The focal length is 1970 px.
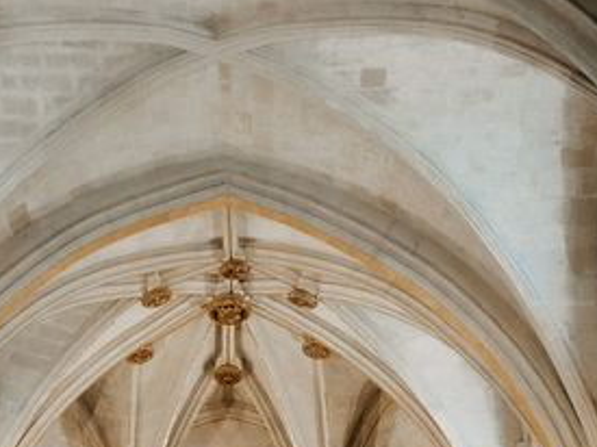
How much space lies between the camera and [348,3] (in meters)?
19.0

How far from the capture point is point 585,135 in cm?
2104

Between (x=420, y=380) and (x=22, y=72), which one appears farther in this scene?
(x=420, y=380)

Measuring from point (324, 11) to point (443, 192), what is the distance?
298 cm

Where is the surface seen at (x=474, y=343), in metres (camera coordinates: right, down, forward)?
(1.98, 1.36, 22.42)

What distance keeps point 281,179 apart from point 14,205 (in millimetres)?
3091

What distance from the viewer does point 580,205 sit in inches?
840

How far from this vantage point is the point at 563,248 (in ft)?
70.2

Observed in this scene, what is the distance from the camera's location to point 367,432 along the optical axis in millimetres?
29362

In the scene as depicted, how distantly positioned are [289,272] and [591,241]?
474cm

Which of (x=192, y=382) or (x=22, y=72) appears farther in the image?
(x=192, y=382)

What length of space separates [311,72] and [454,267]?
308cm

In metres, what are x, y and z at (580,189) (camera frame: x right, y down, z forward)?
(3.03, -0.36, 21.27)

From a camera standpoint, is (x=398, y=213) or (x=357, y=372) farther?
(x=357, y=372)

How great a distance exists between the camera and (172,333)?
28.1 m

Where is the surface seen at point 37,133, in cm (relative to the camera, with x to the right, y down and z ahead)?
(-275, -95, 2070)

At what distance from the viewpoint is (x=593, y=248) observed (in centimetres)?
2141

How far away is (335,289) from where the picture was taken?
24868mm

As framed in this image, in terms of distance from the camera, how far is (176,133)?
22.0 m

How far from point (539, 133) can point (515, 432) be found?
604 centimetres

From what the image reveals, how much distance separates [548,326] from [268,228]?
13.7ft
